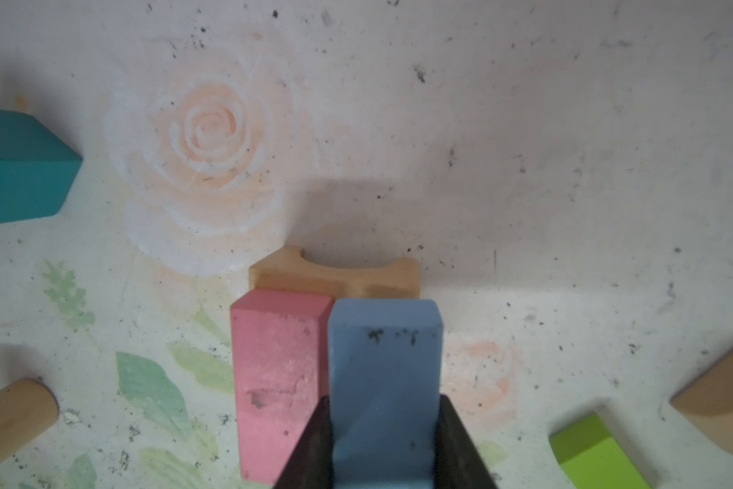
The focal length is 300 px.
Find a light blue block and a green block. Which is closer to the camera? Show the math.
Light blue block: pixel (385, 333), depth ≈ 7.5 cm
Green block: pixel (23, 188), depth ≈ 11.9 cm
Depths: 7.5 < 11.9
Closer: light blue block
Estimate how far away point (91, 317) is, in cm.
15.2
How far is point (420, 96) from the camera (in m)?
0.12
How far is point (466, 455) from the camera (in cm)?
6.9
